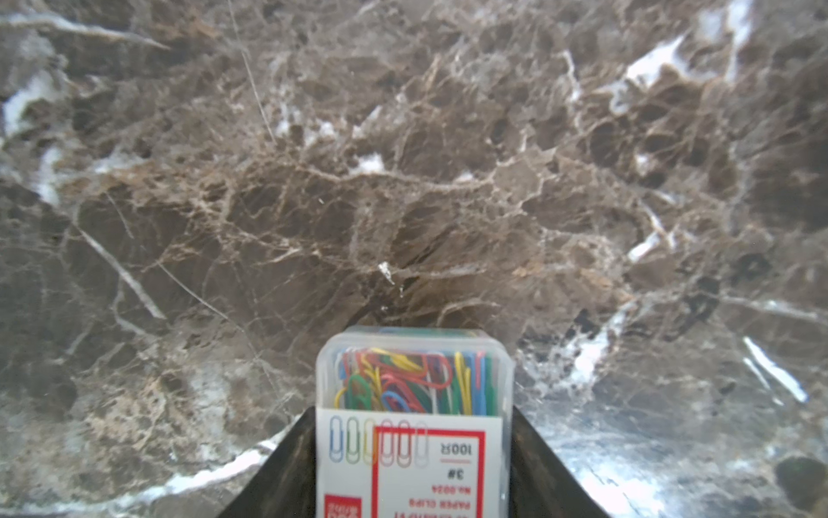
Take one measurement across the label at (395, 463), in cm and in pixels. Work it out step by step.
True size ≈ 4.7 cm
Opposite edges: (317, 463), (501, 463)
Size in pixels = 501 − 317 = 184 px
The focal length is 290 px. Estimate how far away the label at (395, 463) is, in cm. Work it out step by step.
Depth = focal length × true size / size in pixels = 290 × 4.7 / 184 = 7.4 cm
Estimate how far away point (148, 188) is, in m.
0.102
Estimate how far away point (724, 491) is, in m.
0.095
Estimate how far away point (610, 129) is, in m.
0.094
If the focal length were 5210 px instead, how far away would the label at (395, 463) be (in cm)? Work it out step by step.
Depth = focal length × true size / size in pixels = 5210 × 4.7 / 184 = 133.1 cm
